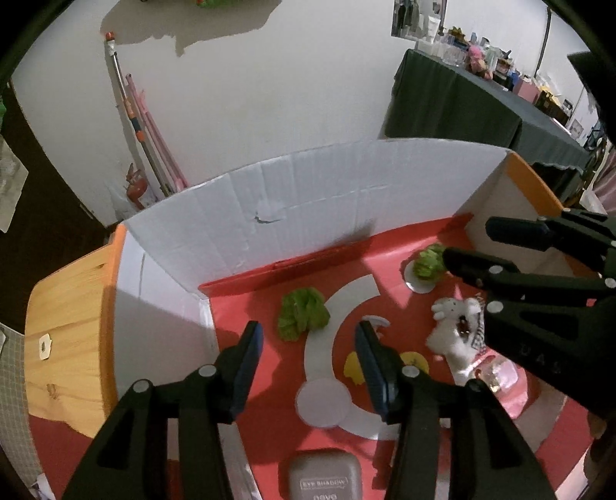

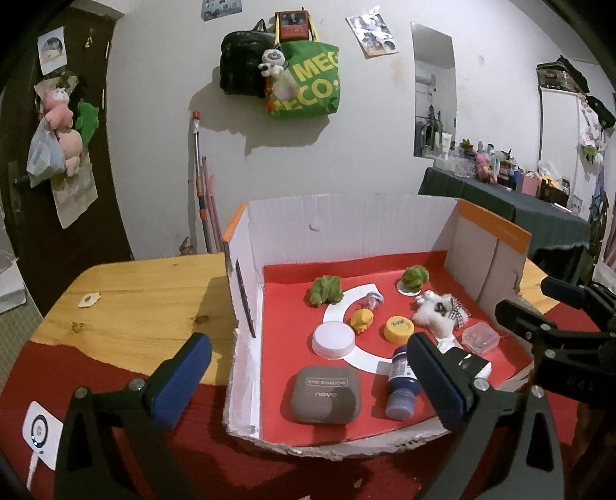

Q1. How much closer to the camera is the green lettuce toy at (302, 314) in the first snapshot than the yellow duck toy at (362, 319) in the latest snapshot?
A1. 4.0 cm

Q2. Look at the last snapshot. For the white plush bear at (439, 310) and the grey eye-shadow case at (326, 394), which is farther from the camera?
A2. the white plush bear

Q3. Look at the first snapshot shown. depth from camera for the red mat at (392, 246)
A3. approx. 19.8 cm

